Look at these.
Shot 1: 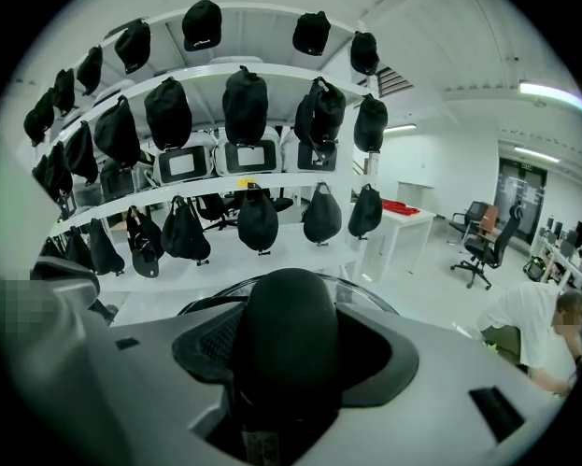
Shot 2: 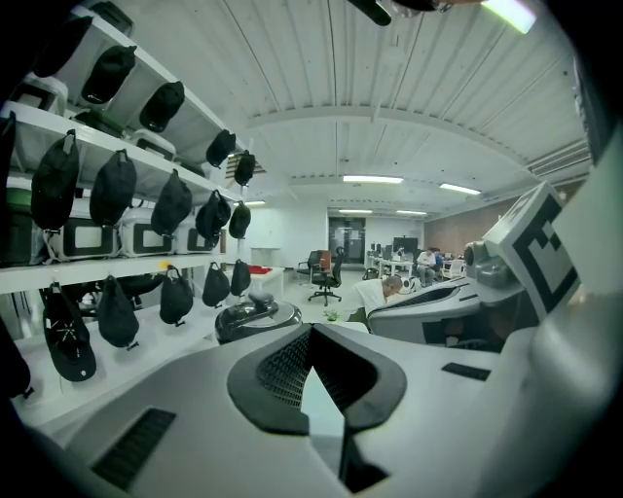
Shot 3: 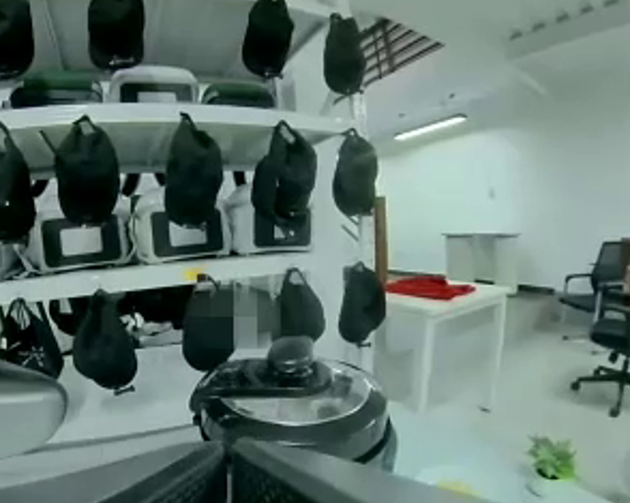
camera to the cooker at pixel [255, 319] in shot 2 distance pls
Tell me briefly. Depth: 0.351 m.
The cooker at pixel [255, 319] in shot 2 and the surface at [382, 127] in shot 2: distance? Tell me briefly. 2.649 m
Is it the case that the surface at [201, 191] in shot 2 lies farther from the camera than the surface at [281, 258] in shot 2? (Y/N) N
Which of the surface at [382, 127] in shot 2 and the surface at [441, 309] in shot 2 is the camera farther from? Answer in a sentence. I'd go with the surface at [382, 127] in shot 2.
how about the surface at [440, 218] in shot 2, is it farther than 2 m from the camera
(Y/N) Y
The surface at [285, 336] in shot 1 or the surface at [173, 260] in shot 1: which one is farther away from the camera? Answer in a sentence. The surface at [173, 260] in shot 1 sits farther back.
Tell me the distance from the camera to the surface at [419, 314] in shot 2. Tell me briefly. 0.087 m.
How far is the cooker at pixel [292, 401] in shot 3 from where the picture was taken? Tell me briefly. About 0.347 m.
